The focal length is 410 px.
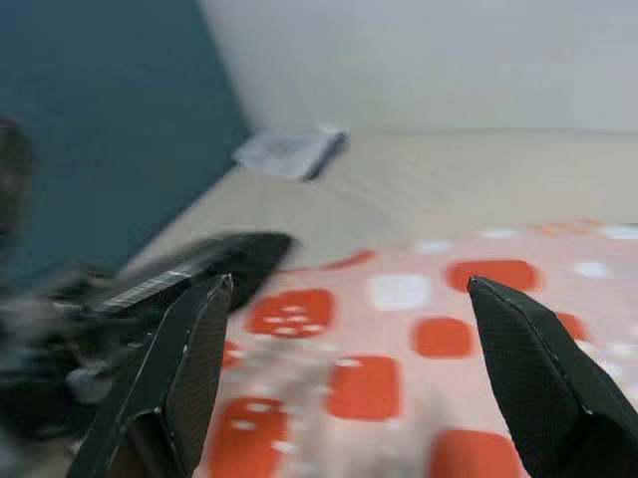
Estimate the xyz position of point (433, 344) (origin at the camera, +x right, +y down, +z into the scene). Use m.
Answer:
(0.086, 0.083, 0.307)

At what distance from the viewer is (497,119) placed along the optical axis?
809 mm

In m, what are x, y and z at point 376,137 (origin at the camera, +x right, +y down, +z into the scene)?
(0.130, -0.226, 0.938)

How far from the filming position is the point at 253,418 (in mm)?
305

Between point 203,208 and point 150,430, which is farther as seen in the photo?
point 203,208

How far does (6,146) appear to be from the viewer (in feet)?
0.453

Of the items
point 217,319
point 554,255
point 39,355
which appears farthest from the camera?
point 554,255

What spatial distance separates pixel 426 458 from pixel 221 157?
3.025ft

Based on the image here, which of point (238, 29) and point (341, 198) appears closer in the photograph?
point (341, 198)

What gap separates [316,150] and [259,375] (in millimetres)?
707

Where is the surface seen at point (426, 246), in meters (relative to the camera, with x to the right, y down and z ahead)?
(0.106, 0.012, 0.406)

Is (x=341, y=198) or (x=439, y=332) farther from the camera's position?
(x=341, y=198)

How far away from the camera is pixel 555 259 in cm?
34.8

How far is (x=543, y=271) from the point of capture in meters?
0.339

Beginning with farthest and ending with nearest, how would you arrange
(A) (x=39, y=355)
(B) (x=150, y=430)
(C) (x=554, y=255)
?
1. (C) (x=554, y=255)
2. (A) (x=39, y=355)
3. (B) (x=150, y=430)

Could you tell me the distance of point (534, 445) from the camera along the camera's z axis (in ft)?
0.255

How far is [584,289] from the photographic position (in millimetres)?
316

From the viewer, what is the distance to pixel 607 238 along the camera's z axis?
0.365 meters

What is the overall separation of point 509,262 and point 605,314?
0.080m

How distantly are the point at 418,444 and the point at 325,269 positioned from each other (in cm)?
20.4

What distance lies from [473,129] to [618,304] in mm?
615

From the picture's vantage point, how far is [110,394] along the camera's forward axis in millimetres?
67
